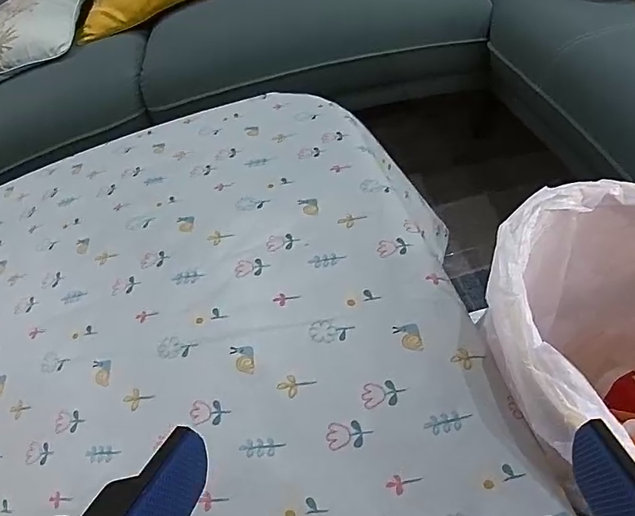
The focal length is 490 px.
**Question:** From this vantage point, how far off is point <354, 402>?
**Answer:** About 0.252 m

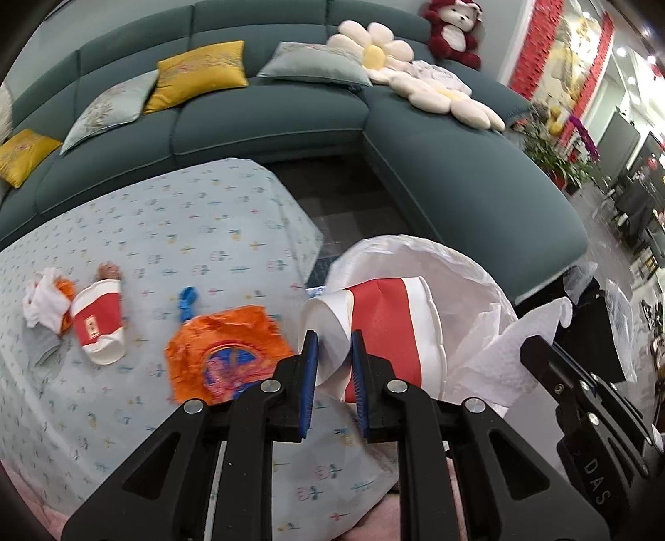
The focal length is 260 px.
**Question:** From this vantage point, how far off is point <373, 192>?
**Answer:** About 1.099 m

